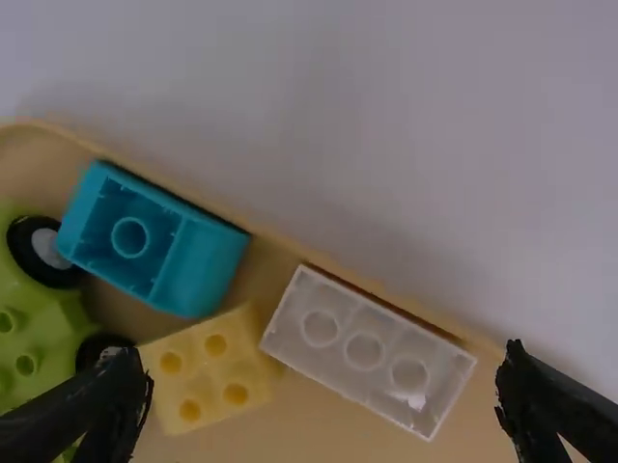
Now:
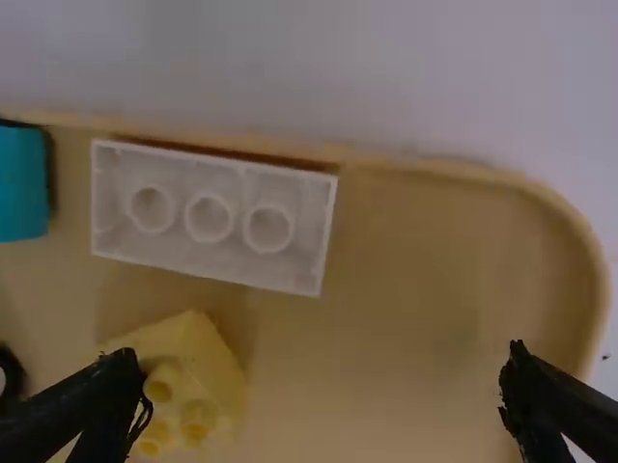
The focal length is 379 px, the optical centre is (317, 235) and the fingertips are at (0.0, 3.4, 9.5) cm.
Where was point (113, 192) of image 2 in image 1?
[295, 306]
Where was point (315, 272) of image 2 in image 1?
[437, 421]
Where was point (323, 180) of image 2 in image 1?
[458, 353]
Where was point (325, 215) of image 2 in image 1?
[459, 383]
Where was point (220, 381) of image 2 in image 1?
out of view
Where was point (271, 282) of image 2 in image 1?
[397, 417]
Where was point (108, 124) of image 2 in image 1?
[305, 252]
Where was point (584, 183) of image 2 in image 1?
out of view
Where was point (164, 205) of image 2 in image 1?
[331, 329]
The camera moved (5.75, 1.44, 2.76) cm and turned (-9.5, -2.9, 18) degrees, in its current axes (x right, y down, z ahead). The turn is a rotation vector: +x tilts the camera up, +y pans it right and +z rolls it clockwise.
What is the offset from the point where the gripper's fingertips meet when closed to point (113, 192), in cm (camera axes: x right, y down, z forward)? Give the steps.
Same point in image 1: (295, 306)
Lens distortion: small
Corrected for the turn = (295, 306) rotated by (9.5, 2.9, -18) degrees = (327, 244)
Parallax in x = 327 - 113 = 214 px
Pixels from centre = 327 - 317 = 10 px
Depth = (focal length * move right - pixels from centre * move ahead) / parallax = (379 * 5.75 - 10 * 2.76) / 214 = (2179.25 - 27.6) / 214 = 2151.65 / 214 = 10.1 cm
Right of the camera = (x - centre x) * depth / focal length = (113 - 317) * 10.1 / 379 = -5.4 cm
Down from the camera = (y - centre y) * depth / focal length = (192 - 235) * 10.1 / 379 = -1.1 cm
From the fingertips = (right, down, depth) - fingertips = (-5.4, -1.1, 10.1) - (0.0, 3.4, 9.5) = (-5.4, -4.5, 0.6) cm
Between the fingers? no
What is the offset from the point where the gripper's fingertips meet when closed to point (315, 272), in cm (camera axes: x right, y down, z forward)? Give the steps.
Same point in image 1: (437, 421)
Lens distortion: small
Corrected for the turn = (437, 421) rotated by (9.5, 2.9, -18) degrees = (491, 306)
Parallax in x = 491 - 315 = 176 px
Pixels from centre = 491 - 317 = 174 px
Depth = (focal length * move right - pixels from centre * move ahead) / parallax = (379 * 5.75 - 174 * 2.76) / 176 = (2179.25 - 480.24) / 176 = 1699.01 / 176 = 9.7 cm
Right of the camera = (x - centre x) * depth / focal length = (315 - 317) * 9.7 / 379 = -0.1 cm
Down from the camera = (y - centre y) * depth / focal length = (272 - 235) * 9.7 / 379 = 0.9 cm
From the fingertips = (right, down, depth) - fingertips = (-0.1, 0.9, 9.7) - (0.0, 3.4, 9.5) = (-0.1, -2.5, 0.2) cm
Between the fingers? no
